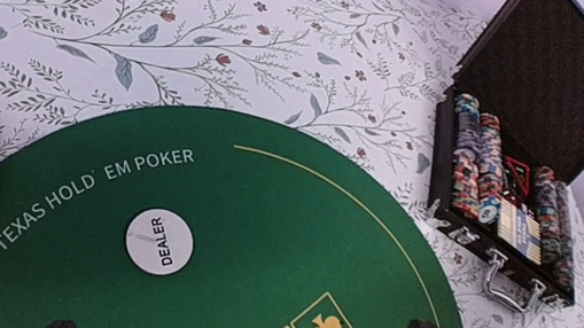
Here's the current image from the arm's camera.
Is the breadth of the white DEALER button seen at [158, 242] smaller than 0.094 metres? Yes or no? yes
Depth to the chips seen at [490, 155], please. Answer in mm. 403 millimetres
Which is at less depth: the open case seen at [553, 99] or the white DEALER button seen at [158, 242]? the white DEALER button
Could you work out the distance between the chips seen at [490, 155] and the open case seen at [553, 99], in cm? 16.8 centimetres
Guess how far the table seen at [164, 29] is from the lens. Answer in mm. 363 millimetres
